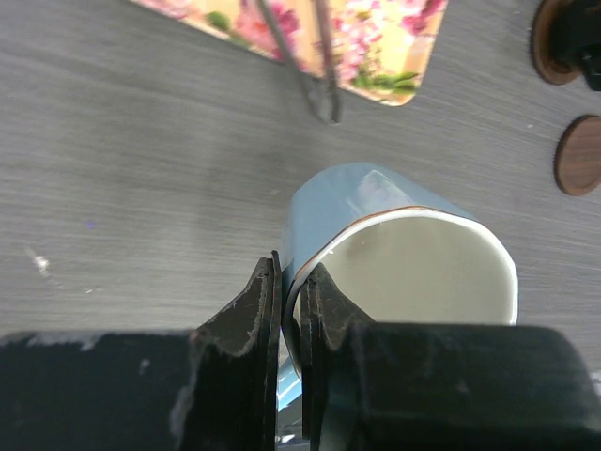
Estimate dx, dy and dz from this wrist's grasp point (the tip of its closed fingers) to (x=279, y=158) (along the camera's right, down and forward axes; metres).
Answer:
(-0.014, -0.071, 0.135)

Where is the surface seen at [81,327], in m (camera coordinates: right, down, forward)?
(-0.157, 0.071, 0.260)

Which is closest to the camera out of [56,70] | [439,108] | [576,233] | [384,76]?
[56,70]

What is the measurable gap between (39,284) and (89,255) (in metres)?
0.036

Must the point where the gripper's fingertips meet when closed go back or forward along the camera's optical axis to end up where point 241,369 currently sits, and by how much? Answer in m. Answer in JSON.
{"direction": "back", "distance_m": 0.102}

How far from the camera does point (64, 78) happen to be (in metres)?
0.222

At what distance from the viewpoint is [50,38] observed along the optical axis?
0.215 metres

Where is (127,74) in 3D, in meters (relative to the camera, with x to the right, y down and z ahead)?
(-0.112, -0.098, 0.234)

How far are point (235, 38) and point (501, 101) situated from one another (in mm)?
260

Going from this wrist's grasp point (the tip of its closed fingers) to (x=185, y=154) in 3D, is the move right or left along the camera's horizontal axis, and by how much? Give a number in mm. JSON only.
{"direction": "left", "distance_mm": 78}

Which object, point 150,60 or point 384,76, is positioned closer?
point 150,60

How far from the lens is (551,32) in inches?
13.52

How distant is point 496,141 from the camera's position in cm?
36.2

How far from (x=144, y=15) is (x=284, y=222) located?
169mm

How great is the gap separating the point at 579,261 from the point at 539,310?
8.2cm

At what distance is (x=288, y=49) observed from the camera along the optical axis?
256 millimetres

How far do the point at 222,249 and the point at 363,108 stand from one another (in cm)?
16.1

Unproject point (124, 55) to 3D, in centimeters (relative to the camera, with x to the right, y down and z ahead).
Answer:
(-11.2, -10.9, 23.1)

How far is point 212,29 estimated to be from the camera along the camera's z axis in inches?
9.32

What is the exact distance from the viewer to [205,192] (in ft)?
0.885

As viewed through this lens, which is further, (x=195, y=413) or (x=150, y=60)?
(x=150, y=60)

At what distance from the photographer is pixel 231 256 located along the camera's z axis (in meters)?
0.289

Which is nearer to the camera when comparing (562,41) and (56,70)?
(56,70)

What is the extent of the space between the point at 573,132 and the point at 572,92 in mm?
42

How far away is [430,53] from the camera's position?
1.021 ft

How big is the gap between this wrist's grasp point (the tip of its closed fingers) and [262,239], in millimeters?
148

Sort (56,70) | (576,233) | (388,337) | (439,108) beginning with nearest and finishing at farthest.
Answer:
(388,337), (56,70), (439,108), (576,233)
